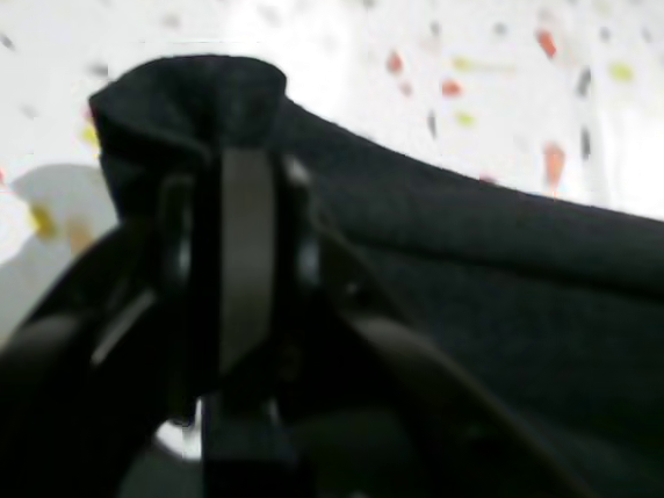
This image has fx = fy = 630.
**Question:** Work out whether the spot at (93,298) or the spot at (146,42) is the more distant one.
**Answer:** the spot at (146,42)

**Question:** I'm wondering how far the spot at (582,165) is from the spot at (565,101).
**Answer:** 3 cm

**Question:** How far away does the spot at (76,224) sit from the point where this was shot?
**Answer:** 19 cm

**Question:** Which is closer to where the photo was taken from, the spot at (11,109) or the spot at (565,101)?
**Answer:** the spot at (11,109)

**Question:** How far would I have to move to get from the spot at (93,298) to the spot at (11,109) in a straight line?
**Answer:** 15 cm

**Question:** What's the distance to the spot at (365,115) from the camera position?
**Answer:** 24 cm

